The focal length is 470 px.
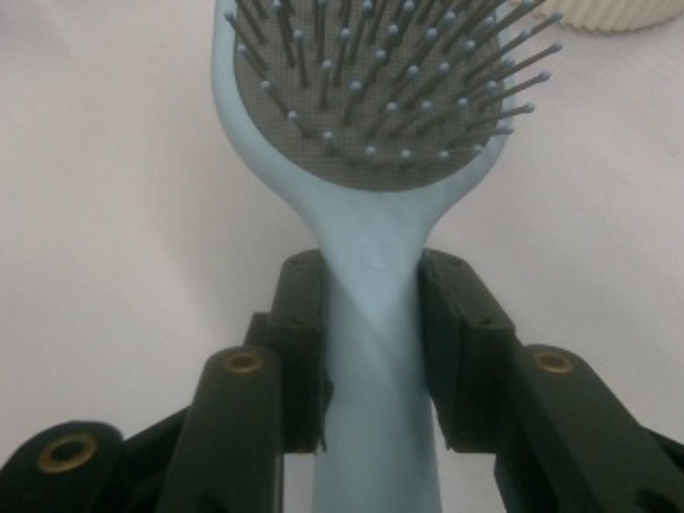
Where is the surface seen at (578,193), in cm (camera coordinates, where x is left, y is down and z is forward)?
(-9.9, -2.7, 19.8)

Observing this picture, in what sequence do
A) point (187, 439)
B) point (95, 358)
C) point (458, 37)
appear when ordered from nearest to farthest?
1. point (187, 439)
2. point (458, 37)
3. point (95, 358)

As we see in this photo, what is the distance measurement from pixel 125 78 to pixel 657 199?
0.249m

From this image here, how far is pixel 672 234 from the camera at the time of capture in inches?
7.46

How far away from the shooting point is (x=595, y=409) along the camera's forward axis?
61mm

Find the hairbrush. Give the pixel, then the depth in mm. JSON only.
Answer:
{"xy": [370, 161], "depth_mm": 104}

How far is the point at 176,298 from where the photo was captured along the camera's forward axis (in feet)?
0.565

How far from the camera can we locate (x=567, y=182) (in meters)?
0.200

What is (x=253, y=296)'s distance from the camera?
172 mm

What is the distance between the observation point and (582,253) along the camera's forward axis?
184 mm

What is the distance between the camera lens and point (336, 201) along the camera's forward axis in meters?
0.104

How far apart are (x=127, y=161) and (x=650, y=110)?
242 millimetres

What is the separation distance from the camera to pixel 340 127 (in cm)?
10.3

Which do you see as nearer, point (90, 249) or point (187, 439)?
point (187, 439)

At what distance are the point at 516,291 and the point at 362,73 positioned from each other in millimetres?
110

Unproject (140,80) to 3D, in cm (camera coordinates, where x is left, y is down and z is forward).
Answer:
(9.9, -8.6, 22.4)

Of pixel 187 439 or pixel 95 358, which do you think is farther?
pixel 95 358

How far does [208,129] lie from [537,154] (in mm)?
148
